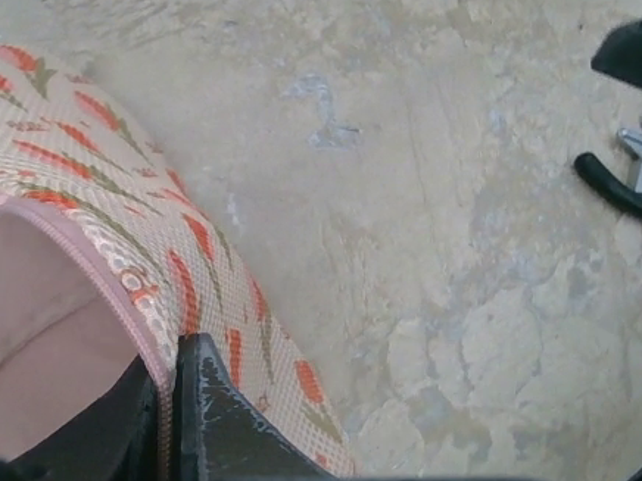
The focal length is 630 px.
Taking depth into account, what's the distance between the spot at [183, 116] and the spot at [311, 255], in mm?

111 millimeters

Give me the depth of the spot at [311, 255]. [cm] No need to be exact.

36 centimeters

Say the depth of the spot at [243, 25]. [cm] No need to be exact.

40 centimeters

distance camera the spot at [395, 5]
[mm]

446 millimeters

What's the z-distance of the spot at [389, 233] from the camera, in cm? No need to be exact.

38 centimeters

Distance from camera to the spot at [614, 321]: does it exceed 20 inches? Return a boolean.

false

